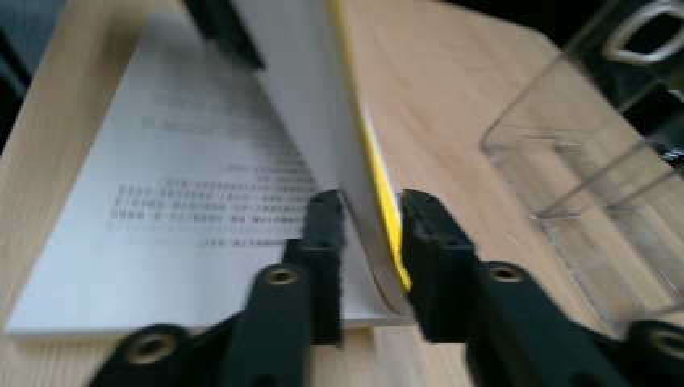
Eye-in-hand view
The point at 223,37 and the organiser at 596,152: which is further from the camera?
The organiser at 596,152 is the farther one.
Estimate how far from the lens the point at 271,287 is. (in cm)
Estimated at 6.5 centimeters.
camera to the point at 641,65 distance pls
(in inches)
About 10.4 inches.
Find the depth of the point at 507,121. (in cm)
Close to 27.8 centimeters.
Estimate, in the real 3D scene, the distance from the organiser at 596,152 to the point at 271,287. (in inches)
Somewhere around 16.3 inches.
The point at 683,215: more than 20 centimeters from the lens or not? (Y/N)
Y
